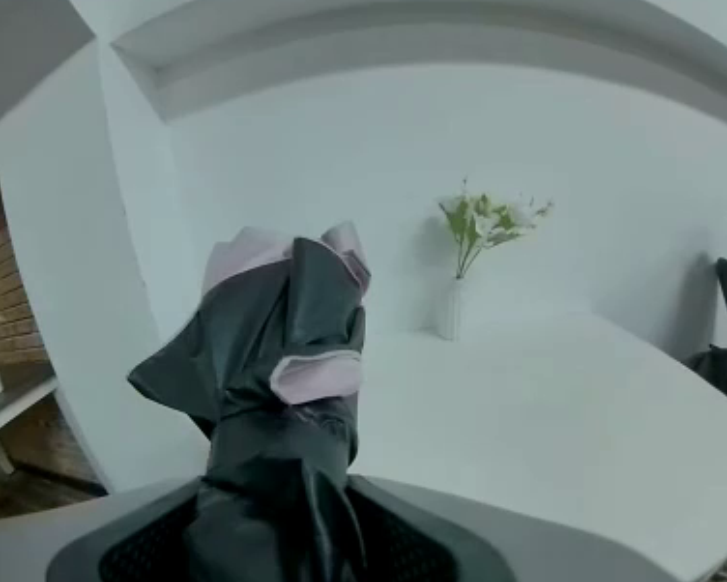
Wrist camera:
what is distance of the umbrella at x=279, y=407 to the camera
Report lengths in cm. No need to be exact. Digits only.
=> 9
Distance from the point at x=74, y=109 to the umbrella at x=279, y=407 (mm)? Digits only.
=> 684
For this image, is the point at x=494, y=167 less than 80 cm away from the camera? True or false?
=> true
